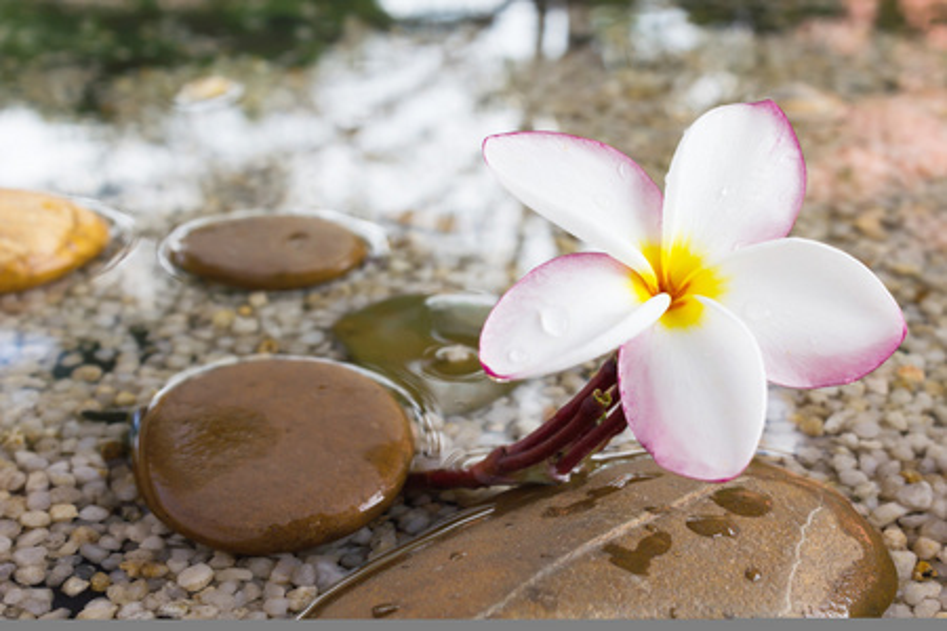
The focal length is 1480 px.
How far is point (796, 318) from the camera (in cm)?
23.2
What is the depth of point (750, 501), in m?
0.281
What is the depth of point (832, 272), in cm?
23.3
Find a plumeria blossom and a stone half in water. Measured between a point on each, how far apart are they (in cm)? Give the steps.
Plumeria blossom: at (687, 282), depth ≈ 24.0 cm
Stone half in water: at (634, 554), depth ≈ 26.4 cm
Difference across the image ≈ 4.8 cm
Depth difference = 26.4 - 24.0 = 2.4 cm
Distance = √(difference across the image² + depth difference²) = √(4.8² + 2.4²) = 5.4 cm
